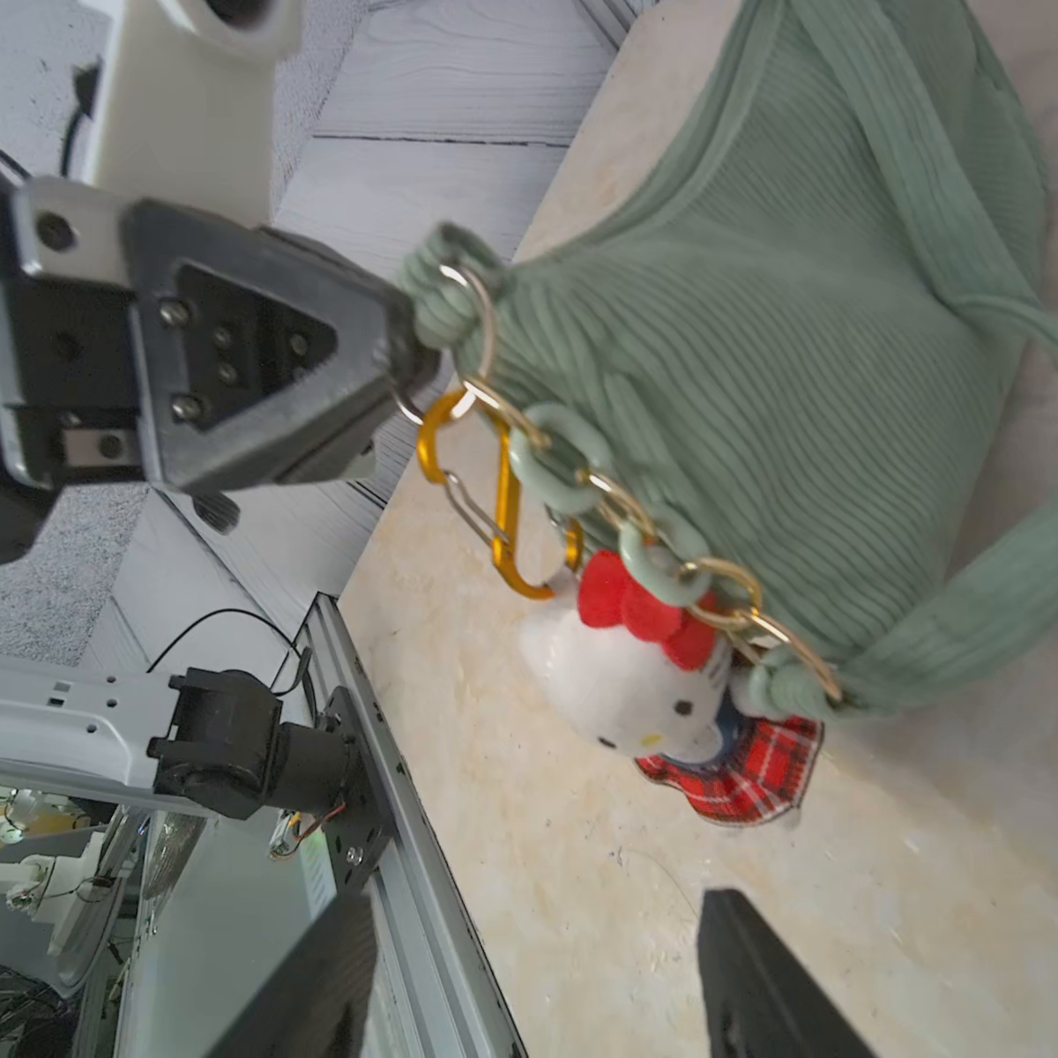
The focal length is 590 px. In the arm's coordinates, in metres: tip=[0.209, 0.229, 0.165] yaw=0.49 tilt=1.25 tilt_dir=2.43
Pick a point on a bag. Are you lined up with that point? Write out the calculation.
Bag: at (796, 349)
Going straight down, the gripper lands at: (915, 962)
Gap right in the image: about 0.055 m (measured in the arm's xy plane; from this camera angle, the point appears left of the landing spot)
Gap up in the image: about 0.110 m
Image right, in the arm's axes = (cos(yaw), sin(yaw)) = (cos(0.49), sin(0.49)) = (0.882, 0.471)
Image up, in the arm's axes = (-sin(yaw), cos(yaw)) = (-0.471, 0.882)
Move = gap right * image right + gap up * image up = 0.055 * (0.882, 0.471) + 0.110 * (-0.471, 0.882) = (-0.003, 0.123) m
Goal = tip + move = (0.209, 0.229) + (-0.003, 0.123) = (0.206, 0.352) m
Distance to move = sqrt((-0.003)^2 + 0.123^2) = 0.123 m
Lined up (within 0.02 m)? 0.123 >= 0.02, so no
